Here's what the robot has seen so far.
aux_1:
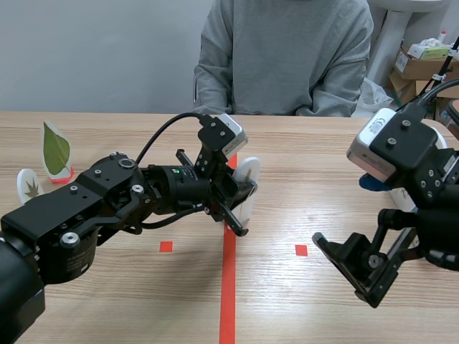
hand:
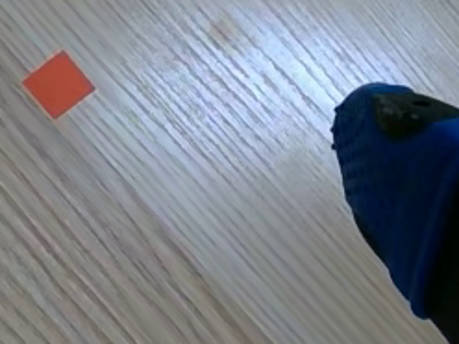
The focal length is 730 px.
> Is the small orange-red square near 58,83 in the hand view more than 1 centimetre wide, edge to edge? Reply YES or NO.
YES
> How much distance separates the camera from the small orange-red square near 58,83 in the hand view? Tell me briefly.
27.2 centimetres.
